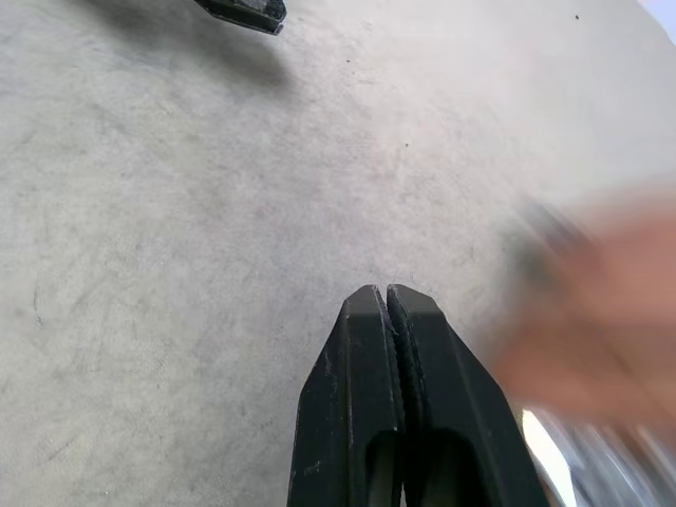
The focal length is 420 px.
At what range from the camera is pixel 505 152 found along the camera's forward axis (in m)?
0.248

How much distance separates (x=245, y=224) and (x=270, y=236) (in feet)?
0.035

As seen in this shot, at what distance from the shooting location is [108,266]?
134 millimetres

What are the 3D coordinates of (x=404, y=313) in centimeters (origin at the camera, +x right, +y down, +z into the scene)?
(1.3, 1.1, 7.7)

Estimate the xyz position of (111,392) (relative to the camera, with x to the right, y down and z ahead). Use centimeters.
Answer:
(-6.3, 3.9, 11.8)

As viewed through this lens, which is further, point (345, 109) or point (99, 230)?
point (345, 109)

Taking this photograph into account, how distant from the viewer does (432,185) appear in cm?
21.2

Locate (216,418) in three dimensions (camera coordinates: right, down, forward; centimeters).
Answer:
(-3.5, 4.9, 12.5)

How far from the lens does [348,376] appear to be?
0.064 meters

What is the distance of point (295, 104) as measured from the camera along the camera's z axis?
0.199m

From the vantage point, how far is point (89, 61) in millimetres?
165

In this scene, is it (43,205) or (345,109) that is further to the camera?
(345,109)

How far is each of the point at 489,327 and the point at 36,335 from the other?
0.535ft

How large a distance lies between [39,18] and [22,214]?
0.089 metres

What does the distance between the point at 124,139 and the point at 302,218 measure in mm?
74

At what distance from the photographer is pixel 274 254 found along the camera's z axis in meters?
0.159

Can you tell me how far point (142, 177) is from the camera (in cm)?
15.2

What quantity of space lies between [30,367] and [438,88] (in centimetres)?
24.2

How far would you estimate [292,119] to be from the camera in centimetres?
19.4

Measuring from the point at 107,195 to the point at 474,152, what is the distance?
0.618 feet
